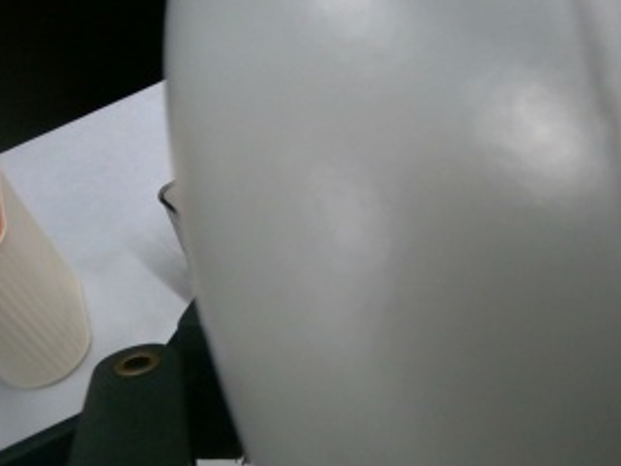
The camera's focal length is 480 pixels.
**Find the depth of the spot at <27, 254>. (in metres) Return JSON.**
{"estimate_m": 0.281}

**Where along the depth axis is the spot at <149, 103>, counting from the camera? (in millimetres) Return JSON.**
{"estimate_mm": 539}

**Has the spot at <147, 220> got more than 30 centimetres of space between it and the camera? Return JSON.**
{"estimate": true}

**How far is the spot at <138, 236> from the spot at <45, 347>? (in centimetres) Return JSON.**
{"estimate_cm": 12.4}

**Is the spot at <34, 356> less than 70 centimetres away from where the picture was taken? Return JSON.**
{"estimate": true}

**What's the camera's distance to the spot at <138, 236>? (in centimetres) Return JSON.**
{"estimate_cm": 40.9}

